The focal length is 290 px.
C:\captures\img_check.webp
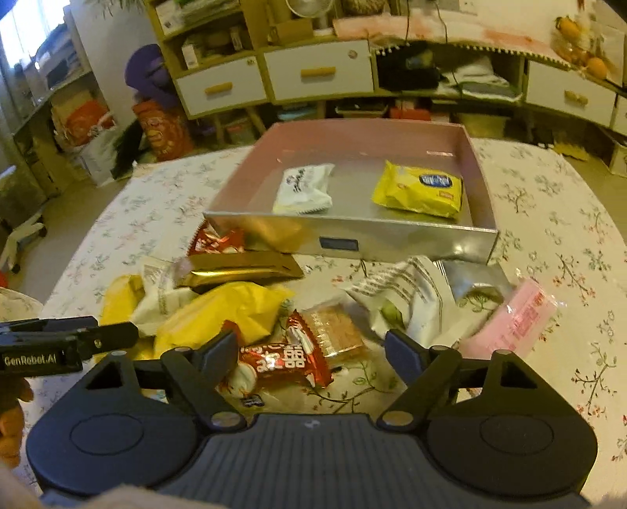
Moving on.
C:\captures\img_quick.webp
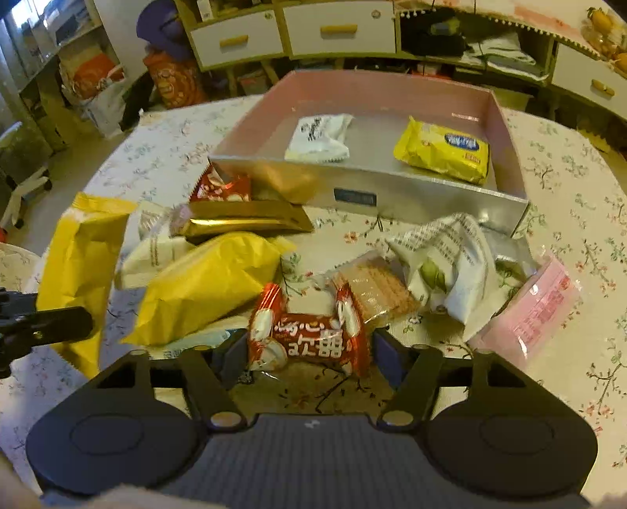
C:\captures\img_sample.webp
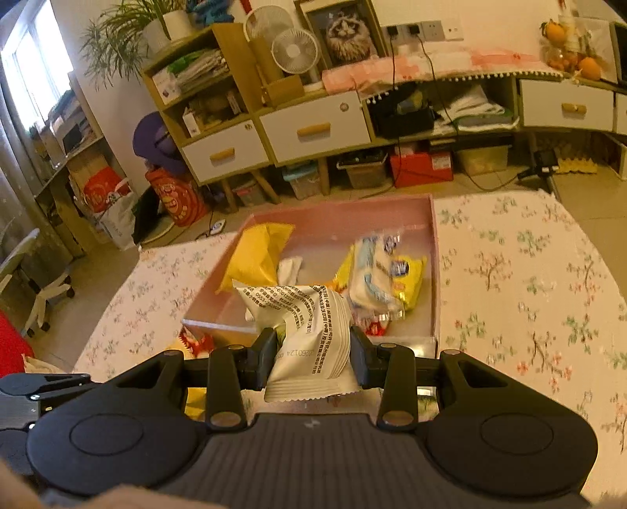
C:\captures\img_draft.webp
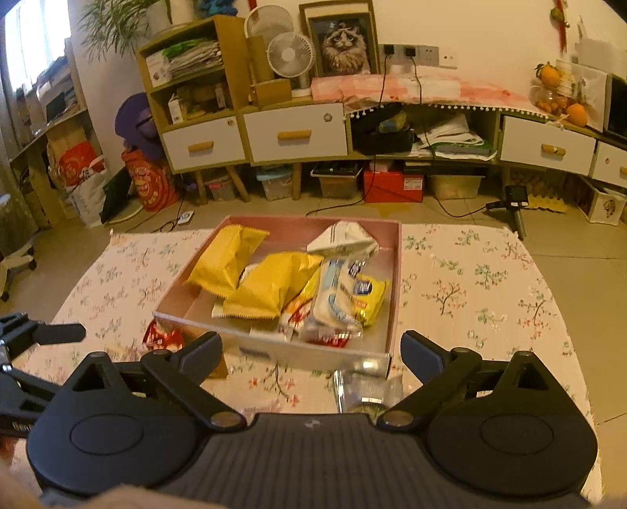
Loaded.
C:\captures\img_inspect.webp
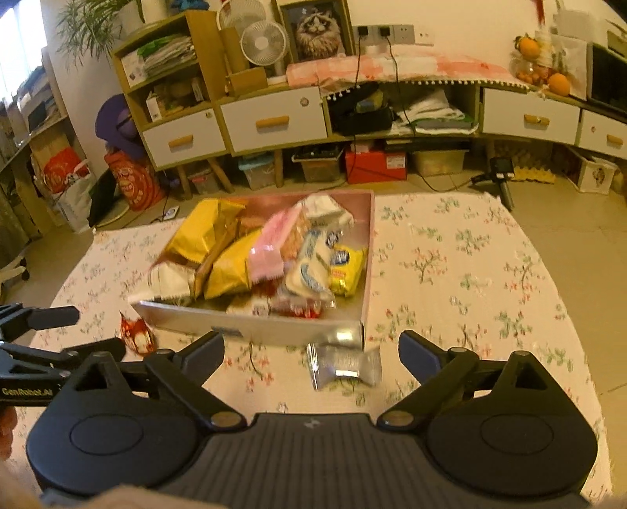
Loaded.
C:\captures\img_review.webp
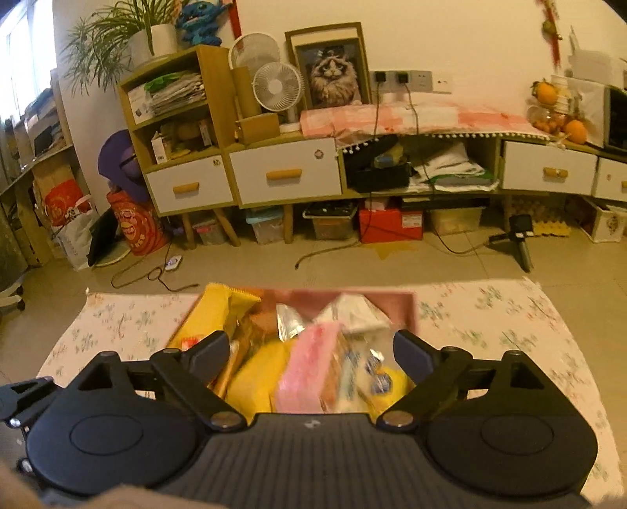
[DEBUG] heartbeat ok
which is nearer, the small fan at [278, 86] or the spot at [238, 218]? The small fan at [278, 86]
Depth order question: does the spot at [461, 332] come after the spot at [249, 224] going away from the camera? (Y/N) N
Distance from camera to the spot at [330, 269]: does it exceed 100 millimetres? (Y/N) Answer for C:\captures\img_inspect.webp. Y
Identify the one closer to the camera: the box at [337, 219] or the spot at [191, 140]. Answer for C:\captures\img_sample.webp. The box at [337, 219]
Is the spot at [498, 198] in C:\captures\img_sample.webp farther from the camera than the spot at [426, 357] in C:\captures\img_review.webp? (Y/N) Y
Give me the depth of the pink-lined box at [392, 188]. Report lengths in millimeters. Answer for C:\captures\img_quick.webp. About 186 millimetres
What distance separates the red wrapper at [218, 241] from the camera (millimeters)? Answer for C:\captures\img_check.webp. About 252 millimetres
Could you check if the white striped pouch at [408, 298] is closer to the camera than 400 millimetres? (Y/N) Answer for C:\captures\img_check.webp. Y
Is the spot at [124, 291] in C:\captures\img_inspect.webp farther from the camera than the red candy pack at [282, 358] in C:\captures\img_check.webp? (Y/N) Y
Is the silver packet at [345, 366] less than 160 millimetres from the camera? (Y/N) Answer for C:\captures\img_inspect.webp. N
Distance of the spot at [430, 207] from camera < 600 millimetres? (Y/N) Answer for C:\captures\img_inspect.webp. Y
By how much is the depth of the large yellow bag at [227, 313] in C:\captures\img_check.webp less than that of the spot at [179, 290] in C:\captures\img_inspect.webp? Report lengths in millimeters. 97 millimetres
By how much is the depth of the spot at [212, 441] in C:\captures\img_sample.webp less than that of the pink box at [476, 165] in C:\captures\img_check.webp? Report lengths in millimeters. 191 millimetres
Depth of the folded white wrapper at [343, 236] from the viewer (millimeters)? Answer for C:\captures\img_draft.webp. About 331 millimetres
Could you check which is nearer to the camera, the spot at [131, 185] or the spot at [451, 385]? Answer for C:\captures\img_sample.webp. The spot at [451, 385]
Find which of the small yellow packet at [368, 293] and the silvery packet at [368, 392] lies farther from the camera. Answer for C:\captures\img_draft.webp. The small yellow packet
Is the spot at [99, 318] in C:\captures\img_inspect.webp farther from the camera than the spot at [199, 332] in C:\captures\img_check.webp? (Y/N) Y
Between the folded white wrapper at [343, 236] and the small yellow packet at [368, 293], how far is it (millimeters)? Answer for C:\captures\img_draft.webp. About 76 millimetres
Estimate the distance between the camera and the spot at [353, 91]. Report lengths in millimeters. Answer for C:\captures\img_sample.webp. About 803 millimetres
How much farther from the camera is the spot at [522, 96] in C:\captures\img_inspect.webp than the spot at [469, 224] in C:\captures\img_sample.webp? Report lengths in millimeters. 352 millimetres
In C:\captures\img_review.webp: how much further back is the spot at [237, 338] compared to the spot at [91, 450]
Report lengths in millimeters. About 237 millimetres
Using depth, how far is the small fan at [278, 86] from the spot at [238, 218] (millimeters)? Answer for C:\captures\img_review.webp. About 543 millimetres
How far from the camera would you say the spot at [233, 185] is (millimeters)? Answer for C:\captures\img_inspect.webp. About 1214 millimetres
